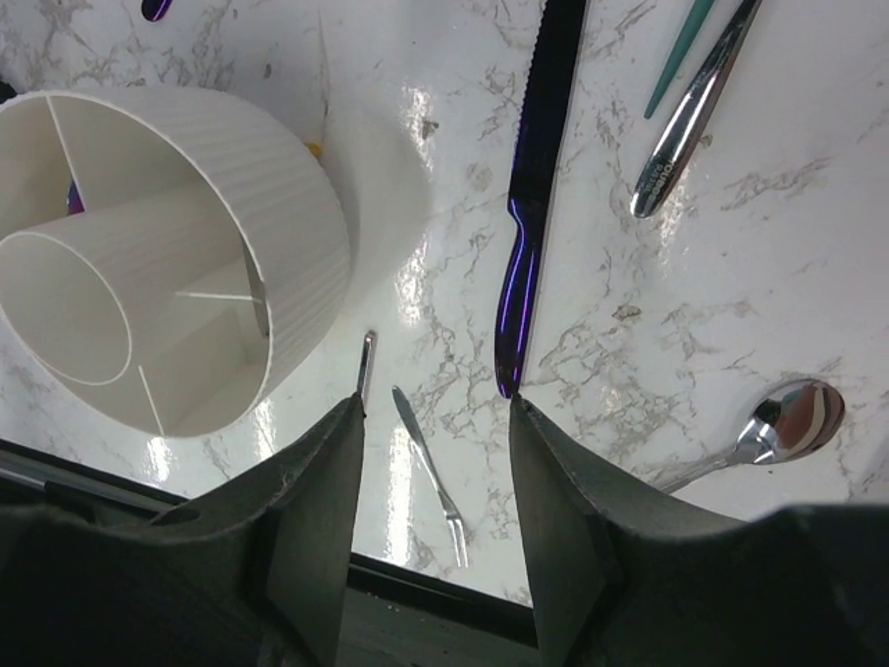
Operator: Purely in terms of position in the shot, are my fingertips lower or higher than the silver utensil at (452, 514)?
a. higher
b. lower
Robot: a
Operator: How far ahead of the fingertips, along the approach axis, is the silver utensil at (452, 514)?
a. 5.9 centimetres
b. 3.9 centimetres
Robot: a
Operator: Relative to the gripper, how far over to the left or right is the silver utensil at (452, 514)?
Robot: right: 0.9 centimetres
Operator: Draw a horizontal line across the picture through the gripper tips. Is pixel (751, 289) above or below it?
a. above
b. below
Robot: a
